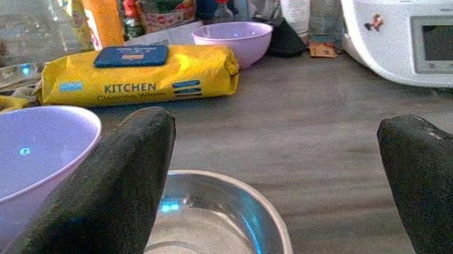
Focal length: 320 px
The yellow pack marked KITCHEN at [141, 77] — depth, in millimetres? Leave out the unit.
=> 389
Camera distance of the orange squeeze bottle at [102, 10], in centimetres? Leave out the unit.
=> 51.1
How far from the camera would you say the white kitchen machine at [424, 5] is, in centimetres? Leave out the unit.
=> 42.4
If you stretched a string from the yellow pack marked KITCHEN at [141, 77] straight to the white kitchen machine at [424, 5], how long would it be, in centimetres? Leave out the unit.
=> 38.0
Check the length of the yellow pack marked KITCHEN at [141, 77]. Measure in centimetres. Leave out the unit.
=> 23.8
